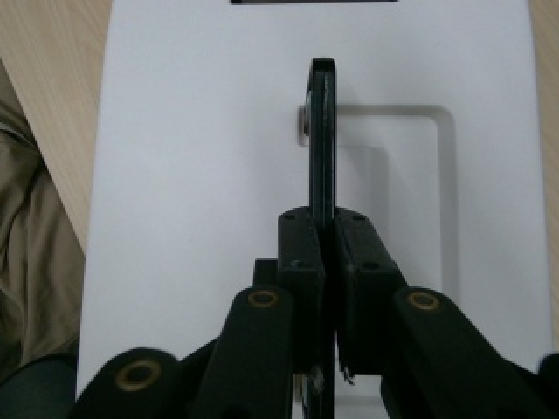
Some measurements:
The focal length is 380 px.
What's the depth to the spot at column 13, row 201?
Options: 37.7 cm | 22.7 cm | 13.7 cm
37.7 cm
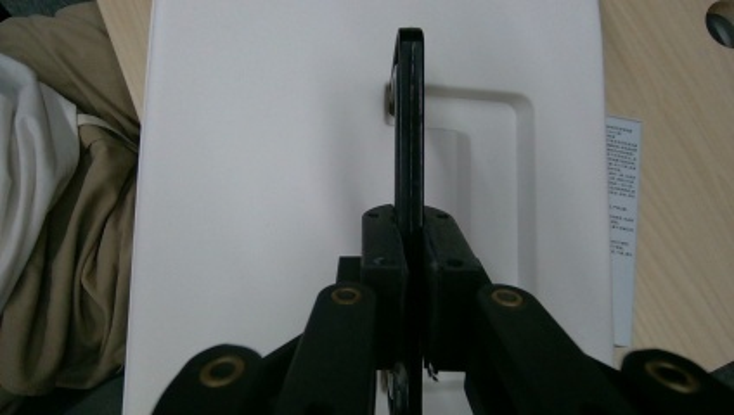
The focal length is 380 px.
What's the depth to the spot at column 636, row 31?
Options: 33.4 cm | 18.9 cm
33.4 cm
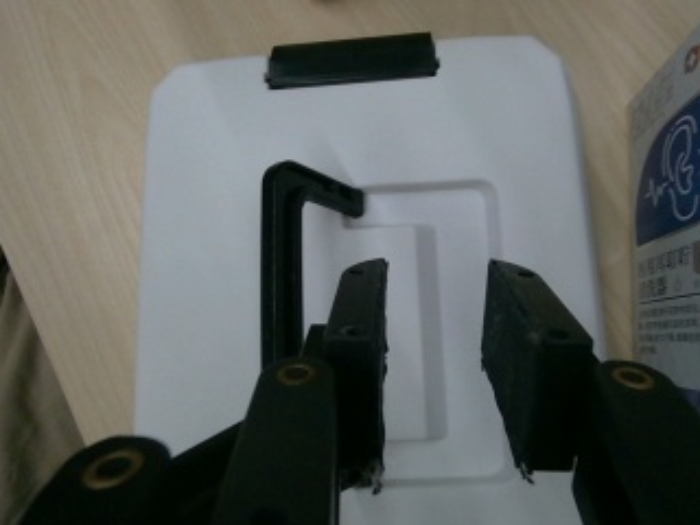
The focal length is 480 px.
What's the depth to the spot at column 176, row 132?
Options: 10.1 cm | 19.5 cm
19.5 cm
